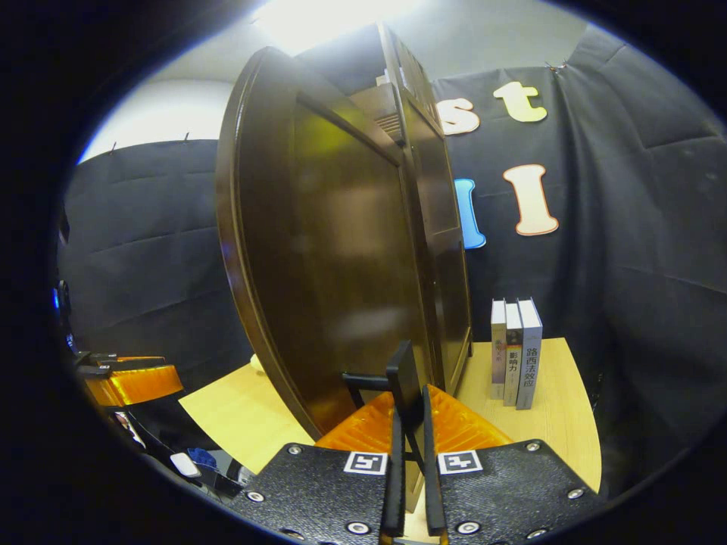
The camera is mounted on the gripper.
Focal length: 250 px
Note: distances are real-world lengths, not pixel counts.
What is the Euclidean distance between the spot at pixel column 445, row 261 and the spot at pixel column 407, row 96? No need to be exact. Approximately 361 mm.
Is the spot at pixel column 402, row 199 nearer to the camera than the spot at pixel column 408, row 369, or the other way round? The spot at pixel column 408, row 369.
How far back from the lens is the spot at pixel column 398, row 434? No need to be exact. Approximately 83 mm.
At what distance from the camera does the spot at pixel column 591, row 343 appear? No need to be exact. Approximately 567 mm.
